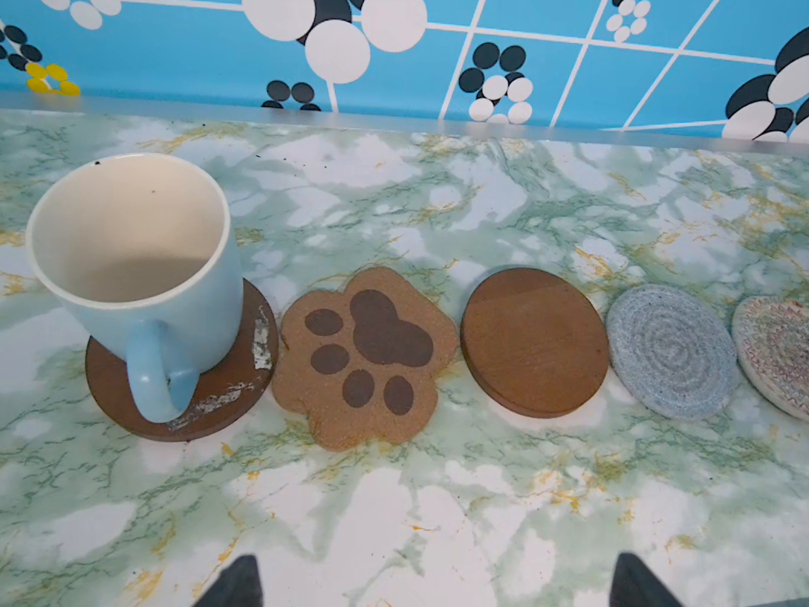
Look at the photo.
- Is a left pan the correct fix for the mug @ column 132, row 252 being off-centre?
- yes
- If the mug and the brown disc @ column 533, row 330 swapped places, which one would move rightward in the picture, the mug or the brown disc?
- the mug
- Suppose the image is mirrored so that its top and bottom trade places. Is the brown disc then on the left or right side?
- right
